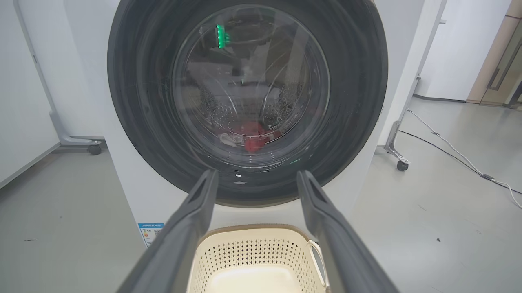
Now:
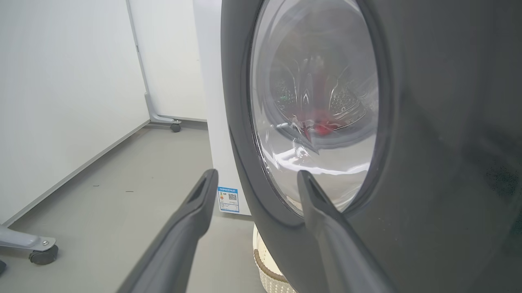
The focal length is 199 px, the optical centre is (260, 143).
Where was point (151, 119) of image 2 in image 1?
[61, 141]
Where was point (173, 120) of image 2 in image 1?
[91, 141]
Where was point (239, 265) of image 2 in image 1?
out of view
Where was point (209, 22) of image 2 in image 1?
[91, 27]
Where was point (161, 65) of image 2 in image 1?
[68, 77]
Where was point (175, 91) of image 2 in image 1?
[89, 107]
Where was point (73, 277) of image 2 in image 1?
out of view
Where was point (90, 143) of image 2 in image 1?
out of view
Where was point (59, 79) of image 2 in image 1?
out of view
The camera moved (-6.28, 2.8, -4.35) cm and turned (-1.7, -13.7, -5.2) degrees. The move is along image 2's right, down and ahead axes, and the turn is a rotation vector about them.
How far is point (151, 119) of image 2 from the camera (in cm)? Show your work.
Same point in image 1: (61, 141)
Lens distortion: too large to triangulate
Depth ≈ 112.2 cm
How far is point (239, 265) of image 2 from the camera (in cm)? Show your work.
Same point in image 1: out of view, so can't triangulate
Depth ≈ 50.2 cm
